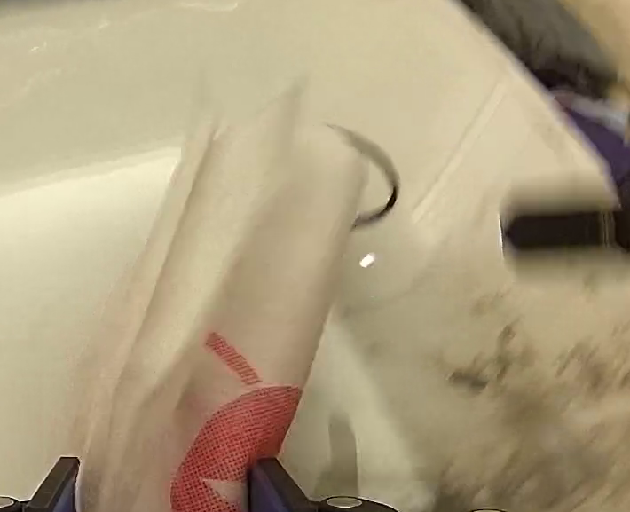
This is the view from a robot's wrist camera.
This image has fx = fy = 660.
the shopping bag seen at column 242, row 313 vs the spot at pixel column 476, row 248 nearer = shopping bag seen at column 242, row 313
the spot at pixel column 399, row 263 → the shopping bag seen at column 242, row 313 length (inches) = 5.1
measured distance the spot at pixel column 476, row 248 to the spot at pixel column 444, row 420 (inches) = 3.5
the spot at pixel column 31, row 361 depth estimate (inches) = 7.7
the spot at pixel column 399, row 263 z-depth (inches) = 10.9
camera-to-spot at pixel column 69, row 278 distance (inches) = 8.6
